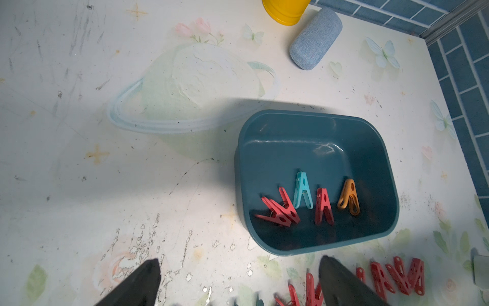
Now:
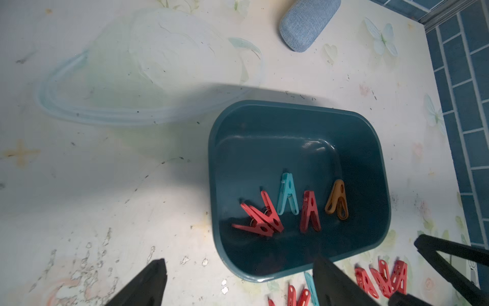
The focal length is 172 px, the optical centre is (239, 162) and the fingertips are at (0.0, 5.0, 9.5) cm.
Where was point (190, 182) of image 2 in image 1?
[219, 179]
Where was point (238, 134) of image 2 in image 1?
[258, 139]
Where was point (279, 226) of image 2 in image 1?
[296, 217]
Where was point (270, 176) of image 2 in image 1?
[287, 174]
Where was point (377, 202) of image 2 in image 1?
[385, 200]
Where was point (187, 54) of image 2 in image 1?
[215, 76]
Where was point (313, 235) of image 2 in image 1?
[328, 227]
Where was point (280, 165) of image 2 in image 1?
[295, 165]
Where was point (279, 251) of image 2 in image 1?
[297, 238]
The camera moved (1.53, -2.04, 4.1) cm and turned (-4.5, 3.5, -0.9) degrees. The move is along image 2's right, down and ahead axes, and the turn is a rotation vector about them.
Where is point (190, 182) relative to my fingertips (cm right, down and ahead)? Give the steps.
Match in image 1: (219, 179)
Lens distortion: small
Without the rotation = (219, 179) rotated by (4.5, -3.5, 0.9) degrees = (208, 165)
Parallax in x = 208 - 190 = 18 px
Pixels from centre = 208 - 239 = -31 px
Depth = (focal length * move right - pixels from centre * move ahead) / parallax = (172 * 1.53 - (-31) * 4.1) / 18 = (263.16 - (-127.1)) / 18 = 390.26 / 18 = 21.7 cm
Right of the camera: about -6.2 cm
Down from the camera: about 2.3 cm
Offset = (right, down, depth) - fingertips = (-6.2, 2.3, 21.7) - (0.0, 5.0, 9.5) = (-6.2, -2.7, 12.2) cm
Between the fingers? no
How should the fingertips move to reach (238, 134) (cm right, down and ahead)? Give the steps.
Match in image 1: (258, 139)
Lens distortion: small
Without the rotation = (258, 139) rotated by (4.5, -3.5, 0.9) degrees = (248, 125)
Parallax in x = 248 - 238 = 10 px
Pixels from centre = 248 - 239 = 9 px
Depth = (focal length * move right - pixels from centre * move ahead) / parallax = (172 * 1.53 - 9 * 4.1) / 10 = (263.16 - 36.9) / 10 = 226.26 / 10 = 22.6 cm
Right of the camera: about -0.1 cm
Down from the camera: about -3.5 cm
Offset = (right, down, depth) - fingertips = (-0.1, -3.5, 22.6) - (0.0, 5.0, 9.5) = (-0.1, -8.5, 13.1) cm
Between the fingers? no
